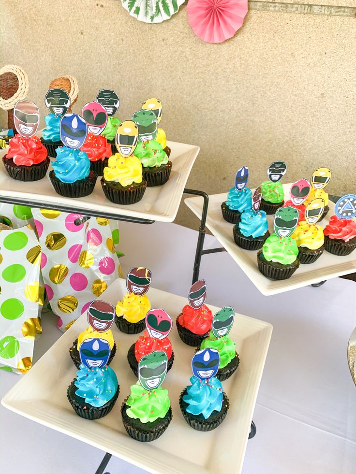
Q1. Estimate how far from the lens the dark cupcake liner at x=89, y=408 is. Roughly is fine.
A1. 79 cm

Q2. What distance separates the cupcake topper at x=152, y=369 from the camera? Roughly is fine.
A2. 76 cm

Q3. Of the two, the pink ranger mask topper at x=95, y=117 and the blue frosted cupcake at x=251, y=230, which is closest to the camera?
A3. The pink ranger mask topper

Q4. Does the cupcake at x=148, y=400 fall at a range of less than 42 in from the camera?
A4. Yes

